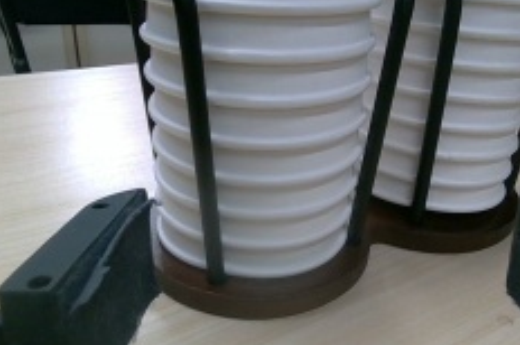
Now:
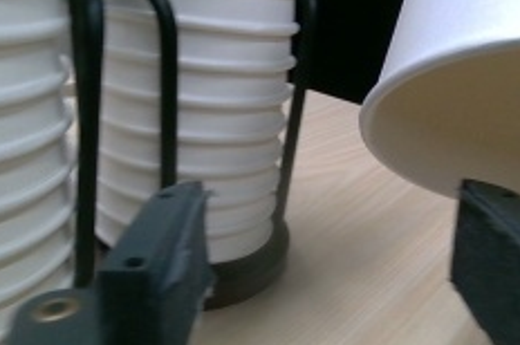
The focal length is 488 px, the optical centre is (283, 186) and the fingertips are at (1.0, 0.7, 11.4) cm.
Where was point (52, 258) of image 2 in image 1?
[343, 190]
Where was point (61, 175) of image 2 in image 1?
[360, 121]
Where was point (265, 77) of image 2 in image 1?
out of view
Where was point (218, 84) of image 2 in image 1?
[485, 50]
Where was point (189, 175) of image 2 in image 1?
[448, 131]
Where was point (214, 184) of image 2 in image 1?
[468, 141]
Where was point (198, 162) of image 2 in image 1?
[458, 119]
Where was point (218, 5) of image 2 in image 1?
out of view
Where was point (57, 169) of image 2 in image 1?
[358, 115]
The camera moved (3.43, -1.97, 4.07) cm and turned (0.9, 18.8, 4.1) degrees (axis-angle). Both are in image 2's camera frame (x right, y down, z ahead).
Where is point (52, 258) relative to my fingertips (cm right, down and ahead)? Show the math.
Match in image 1: (343, 190)
Lens distortion: small
Corrected for the turn = (343, 190) rotated by (-0.9, -18.8, -4.1) degrees = (182, 199)
Disparity in x = 182 - 52 = 130 px
Pixels from centre = 182 - 283 = -101 px
Depth = (focal length * move right - pixels from centre * move ahead) / disparity = (488 * 3.43 - (-101) * 4.07) / 130 = (1673.84 - (-411.07)) / 130 = 2084.91 / 130 = 16.0 cm
Right of the camera = (x - centre x) * depth / focal length = (52 - 283) * 16.0 / 488 = -7.6 cm
Down from the camera = (y - centre y) * depth / focal length = (258 - 186) * 16.0 / 488 = 2.4 cm
Offset = (right, down, depth) - fingertips = (-7.6, 2.4, 16.0) - (1.0, 0.7, 11.4) = (-8.6, 1.7, 4.6) cm
Between the fingers? no
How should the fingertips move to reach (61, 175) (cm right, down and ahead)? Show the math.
Match in image 1: (360, 121)
Lens distortion: small
Corrected for the turn = (360, 121) rotated by (-0.9, -18.8, -4.1) degrees = (194, 129)
Disparity in x = 194 - 61 = 133 px
Pixels from centre = 194 - 283 = -89 px
Depth = (focal length * move right - pixels from centre * move ahead) / disparity = (488 * 3.43 - (-89) * 4.07) / 133 = (1673.84 - (-362.23)) / 133 = 2036.07 / 133 = 15.3 cm
Right of the camera = (x - centre x) * depth / focal length = (61 - 283) * 15.3 / 488 = -7.0 cm
Down from the camera = (y - centre y) * depth / focal length = (175 - 186) * 15.3 / 488 = -0.3 cm
Offset = (right, down, depth) - fingertips = (-7.0, -0.3, 15.3) - (1.0, 0.7, 11.4) = (-8.0, -1.0, 3.9) cm
Between the fingers? no
